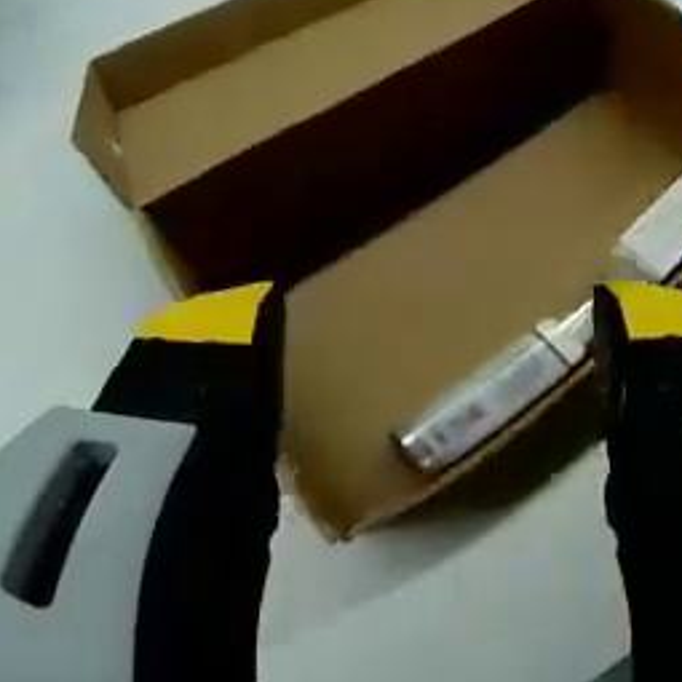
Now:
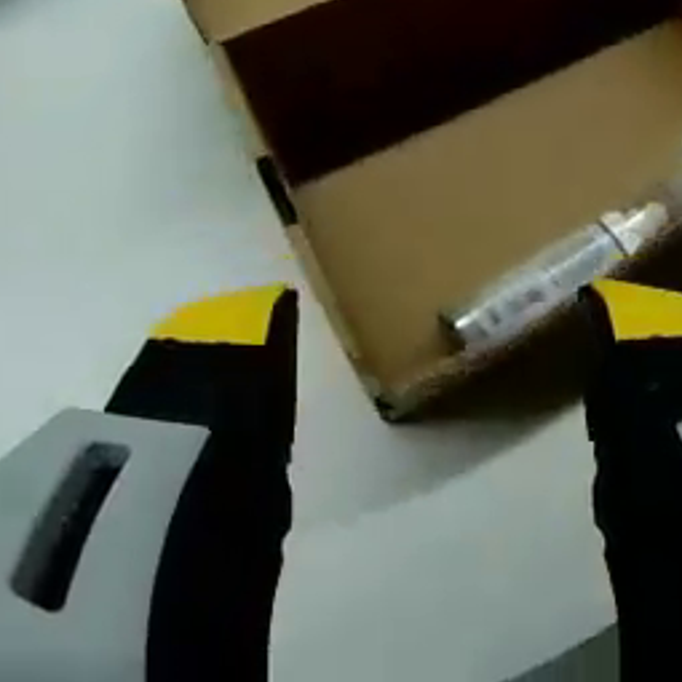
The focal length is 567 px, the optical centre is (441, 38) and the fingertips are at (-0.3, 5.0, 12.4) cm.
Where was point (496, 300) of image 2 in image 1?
[439, 419]
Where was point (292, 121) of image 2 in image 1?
[221, 253]
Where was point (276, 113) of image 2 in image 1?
[203, 248]
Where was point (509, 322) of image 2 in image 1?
[455, 441]
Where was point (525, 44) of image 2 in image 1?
[449, 146]
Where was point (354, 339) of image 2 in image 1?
[305, 480]
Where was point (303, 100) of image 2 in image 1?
[231, 230]
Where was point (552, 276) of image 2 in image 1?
[490, 390]
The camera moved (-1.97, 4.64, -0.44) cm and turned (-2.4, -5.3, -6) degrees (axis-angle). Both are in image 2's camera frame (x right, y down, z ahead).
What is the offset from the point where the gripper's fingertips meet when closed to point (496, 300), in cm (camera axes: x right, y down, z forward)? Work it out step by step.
Match in image 1: (439, 419)
Lens distortion: too large to triangulate
Depth by eye ~ 20.7 cm
Right of the camera ~ 2.2 cm
Down from the camera ~ 10.4 cm
Offset = (right, down, depth) - fingertips = (2.2, 10.4, 20.7) - (-0.3, 5.0, 12.4) = (2.5, 5.4, 8.3) cm
Would closing now pinch that exact spot? no
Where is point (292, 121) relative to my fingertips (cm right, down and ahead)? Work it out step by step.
Match in image 1: (221, 253)
Lens distortion: too large to triangulate
Depth by eye ~ 26.2 cm
Right of the camera ~ -7.1 cm
Down from the camera ~ 4.0 cm
Offset = (right, down, depth) - fingertips = (-7.1, 4.0, 26.2) - (-0.3, 5.0, 12.4) = (-6.8, -1.0, 13.8) cm
Would closing now pinch that exact spot? no
